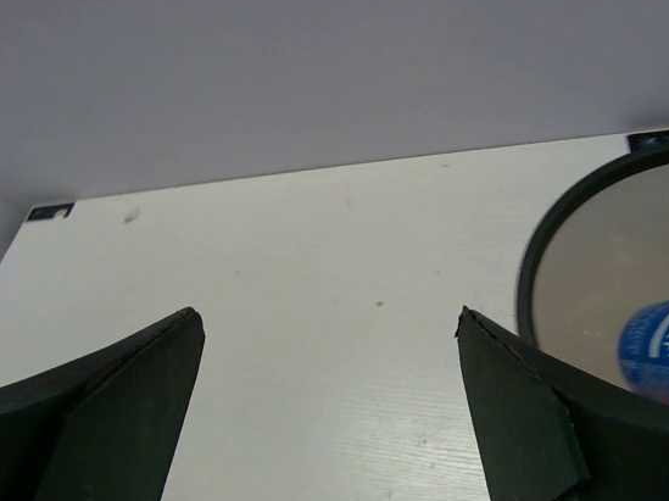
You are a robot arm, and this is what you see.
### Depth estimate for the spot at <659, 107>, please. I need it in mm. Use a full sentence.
The spot at <659, 107> has a depth from the camera of 513 mm.

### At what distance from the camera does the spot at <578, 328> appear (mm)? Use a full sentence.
Relative to the camera, the spot at <578, 328> sits at a depth of 242 mm.

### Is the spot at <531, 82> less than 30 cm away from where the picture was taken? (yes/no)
no

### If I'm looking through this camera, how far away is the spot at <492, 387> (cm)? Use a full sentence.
From the viewpoint of this photo, the spot at <492, 387> is 11.2 cm away.

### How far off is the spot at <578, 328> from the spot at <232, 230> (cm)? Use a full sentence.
The real-world distance between the spot at <232, 230> and the spot at <578, 328> is approximately 52.7 cm.

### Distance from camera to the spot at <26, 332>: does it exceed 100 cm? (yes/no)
no

